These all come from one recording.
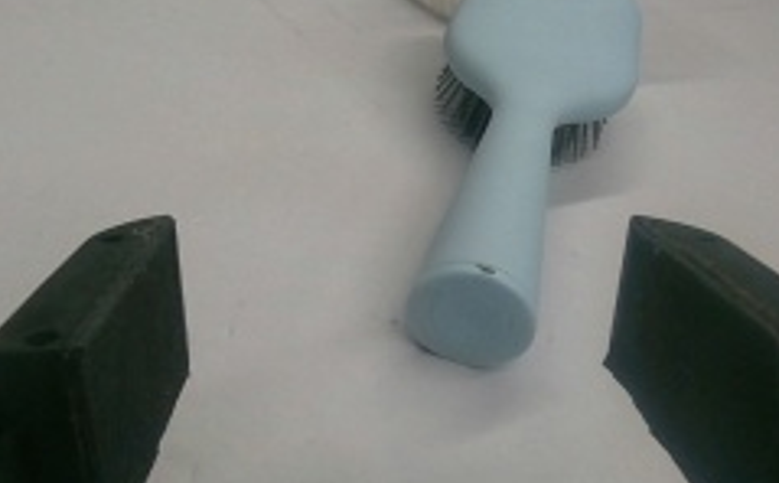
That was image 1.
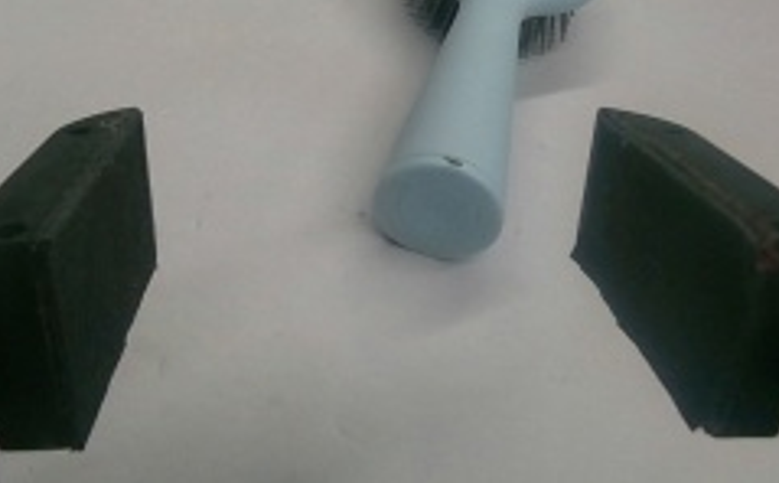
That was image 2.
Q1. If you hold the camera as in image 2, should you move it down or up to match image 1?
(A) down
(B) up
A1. (B)

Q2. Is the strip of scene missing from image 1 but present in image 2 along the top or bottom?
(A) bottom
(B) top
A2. (A)

